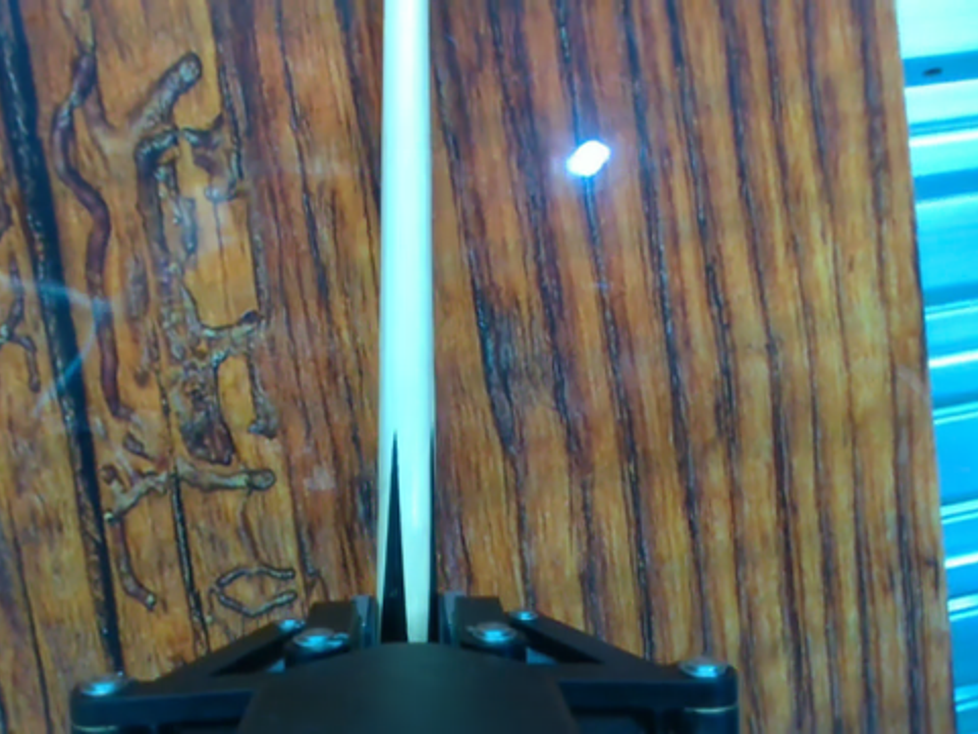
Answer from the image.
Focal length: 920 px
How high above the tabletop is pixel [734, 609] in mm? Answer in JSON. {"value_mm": 0}
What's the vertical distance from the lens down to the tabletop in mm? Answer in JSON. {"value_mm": 289}
